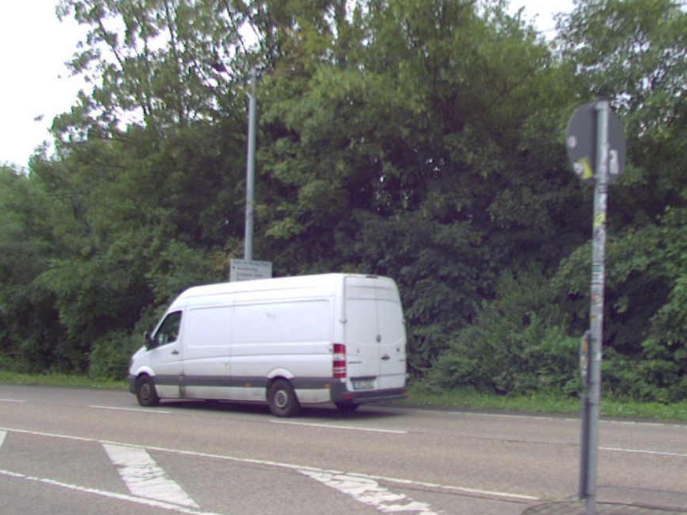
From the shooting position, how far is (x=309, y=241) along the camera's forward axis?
22.5 m

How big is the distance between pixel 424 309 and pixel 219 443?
4.05m

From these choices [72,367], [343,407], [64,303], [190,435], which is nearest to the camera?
[190,435]

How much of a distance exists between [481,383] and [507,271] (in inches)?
124

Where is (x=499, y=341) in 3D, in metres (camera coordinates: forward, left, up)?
(16.21, -3.29, -1.70)

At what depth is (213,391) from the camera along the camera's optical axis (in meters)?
15.7

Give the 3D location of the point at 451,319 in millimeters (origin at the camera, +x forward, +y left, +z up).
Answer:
(13655, -1911, -1054)

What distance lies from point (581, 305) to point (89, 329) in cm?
1939

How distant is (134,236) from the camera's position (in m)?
24.6

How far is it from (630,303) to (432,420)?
6475 millimetres

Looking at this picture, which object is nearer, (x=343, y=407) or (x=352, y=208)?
(x=343, y=407)

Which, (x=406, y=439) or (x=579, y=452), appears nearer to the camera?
(x=579, y=452)

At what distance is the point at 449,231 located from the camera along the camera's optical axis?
17.2 metres

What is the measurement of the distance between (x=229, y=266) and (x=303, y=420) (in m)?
7.47

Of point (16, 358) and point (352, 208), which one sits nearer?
point (352, 208)

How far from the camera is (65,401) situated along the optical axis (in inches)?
808

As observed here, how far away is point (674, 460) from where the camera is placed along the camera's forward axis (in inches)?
328

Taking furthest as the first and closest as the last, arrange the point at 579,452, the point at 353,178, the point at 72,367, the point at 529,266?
1. the point at 72,367
2. the point at 353,178
3. the point at 529,266
4. the point at 579,452

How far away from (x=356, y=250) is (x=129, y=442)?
9.10 metres

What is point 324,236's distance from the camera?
71.8 ft

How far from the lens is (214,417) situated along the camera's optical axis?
1468 cm

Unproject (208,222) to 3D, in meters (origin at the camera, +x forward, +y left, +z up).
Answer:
(24.66, 4.08, 1.02)

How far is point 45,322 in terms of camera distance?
1149 inches
